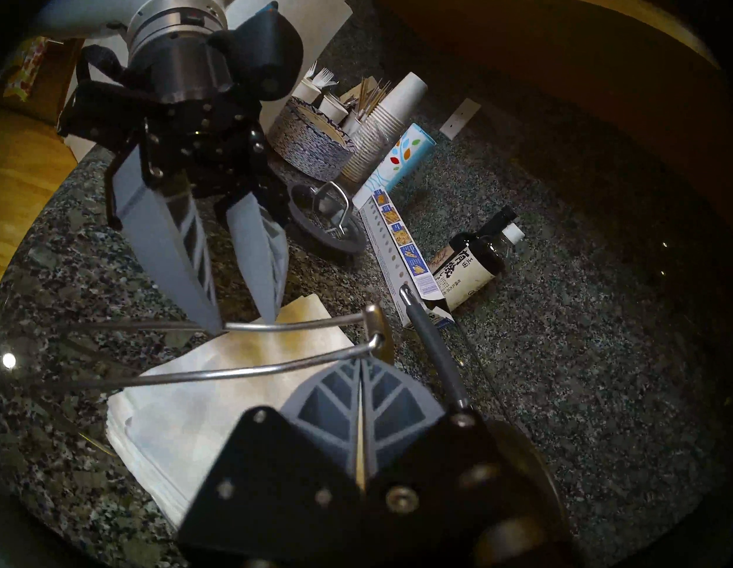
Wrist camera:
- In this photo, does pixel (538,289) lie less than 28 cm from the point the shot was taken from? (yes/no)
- No
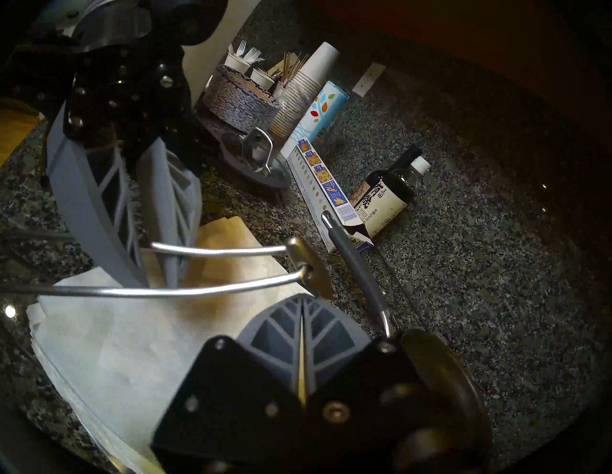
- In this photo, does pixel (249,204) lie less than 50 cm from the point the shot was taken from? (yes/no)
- Yes
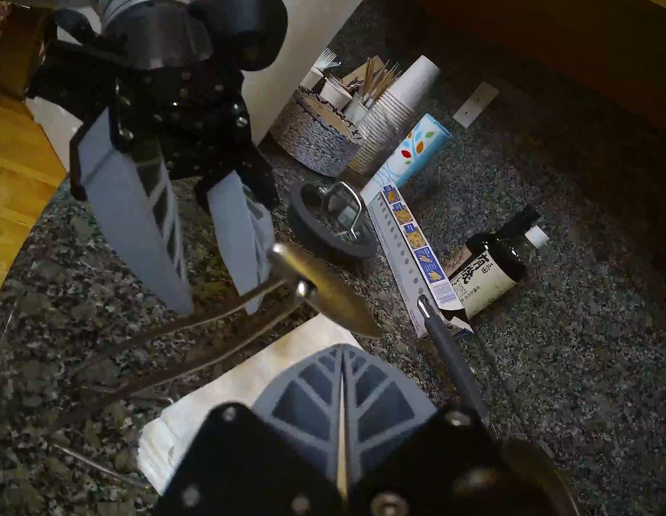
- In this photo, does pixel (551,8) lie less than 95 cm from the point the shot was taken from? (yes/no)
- Yes
